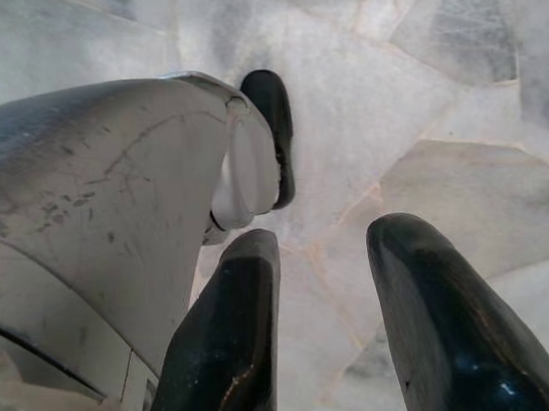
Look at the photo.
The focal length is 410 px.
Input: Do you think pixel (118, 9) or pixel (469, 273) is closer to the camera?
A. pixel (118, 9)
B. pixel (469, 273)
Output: B. pixel (469, 273)
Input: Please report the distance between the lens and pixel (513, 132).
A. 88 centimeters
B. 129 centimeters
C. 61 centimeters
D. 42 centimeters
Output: C. 61 centimeters
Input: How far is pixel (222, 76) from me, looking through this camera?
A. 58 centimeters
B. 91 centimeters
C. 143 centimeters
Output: A. 58 centimeters
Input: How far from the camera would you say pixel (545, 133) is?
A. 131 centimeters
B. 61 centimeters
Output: B. 61 centimeters
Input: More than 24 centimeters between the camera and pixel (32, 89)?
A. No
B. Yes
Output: B. Yes
